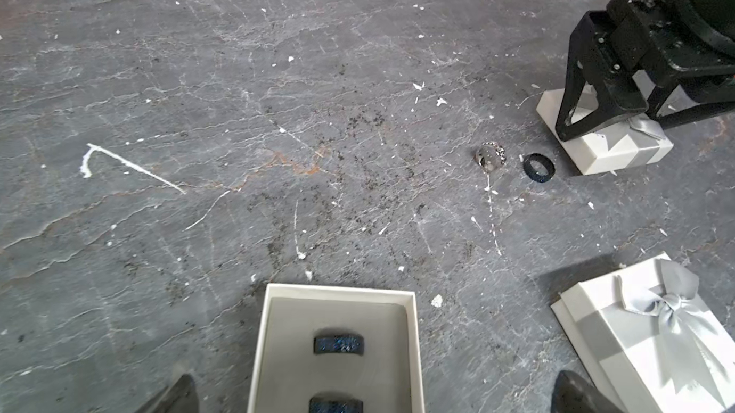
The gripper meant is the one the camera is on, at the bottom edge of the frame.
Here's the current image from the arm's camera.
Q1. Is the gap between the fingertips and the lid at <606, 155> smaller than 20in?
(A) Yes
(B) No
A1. A

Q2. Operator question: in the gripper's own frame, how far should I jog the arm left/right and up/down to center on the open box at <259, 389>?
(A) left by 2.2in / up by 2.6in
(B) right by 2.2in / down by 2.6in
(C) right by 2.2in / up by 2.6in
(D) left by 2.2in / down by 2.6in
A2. D

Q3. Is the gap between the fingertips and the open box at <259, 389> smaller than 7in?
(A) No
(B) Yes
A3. B

